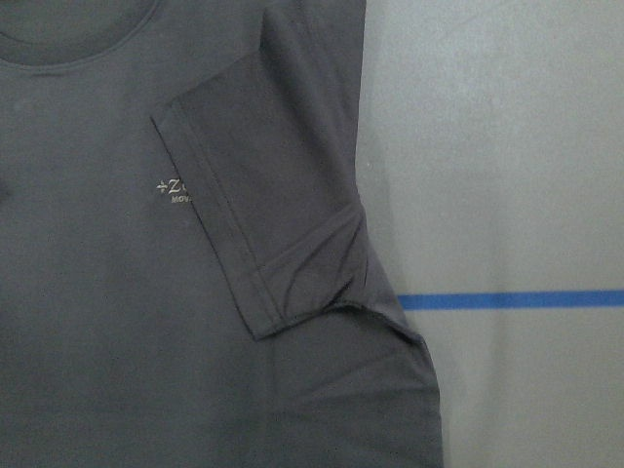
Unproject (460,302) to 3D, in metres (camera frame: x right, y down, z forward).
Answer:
(0.090, 0.043, 0.276)

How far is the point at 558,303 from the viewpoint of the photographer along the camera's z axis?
26.8 cm

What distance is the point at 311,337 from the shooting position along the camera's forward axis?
11.25 inches

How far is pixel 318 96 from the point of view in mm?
295

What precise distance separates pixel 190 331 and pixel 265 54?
191 mm

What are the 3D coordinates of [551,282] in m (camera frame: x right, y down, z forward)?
(0.142, 0.030, 0.269)

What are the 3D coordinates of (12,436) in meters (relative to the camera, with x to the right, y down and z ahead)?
(-0.207, 0.140, 0.308)

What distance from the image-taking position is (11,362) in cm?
31.4

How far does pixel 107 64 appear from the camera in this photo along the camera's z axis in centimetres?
32.6

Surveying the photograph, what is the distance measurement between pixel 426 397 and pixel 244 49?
0.257 meters

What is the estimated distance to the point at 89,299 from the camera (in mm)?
310

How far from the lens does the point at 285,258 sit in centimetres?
29.0

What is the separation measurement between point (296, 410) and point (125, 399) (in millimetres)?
116

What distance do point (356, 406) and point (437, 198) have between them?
139mm

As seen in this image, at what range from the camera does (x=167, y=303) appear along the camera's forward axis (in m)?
0.301

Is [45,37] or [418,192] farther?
[45,37]

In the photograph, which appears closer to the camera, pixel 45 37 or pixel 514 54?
pixel 514 54

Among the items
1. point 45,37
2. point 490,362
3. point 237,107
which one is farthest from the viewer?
point 45,37

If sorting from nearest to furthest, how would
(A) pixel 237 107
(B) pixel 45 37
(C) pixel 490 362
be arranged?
(C) pixel 490 362 < (A) pixel 237 107 < (B) pixel 45 37

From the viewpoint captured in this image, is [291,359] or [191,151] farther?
[191,151]

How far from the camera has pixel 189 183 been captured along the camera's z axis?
306 mm

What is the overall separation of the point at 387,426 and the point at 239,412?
3.66 inches

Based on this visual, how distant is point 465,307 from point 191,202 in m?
0.190
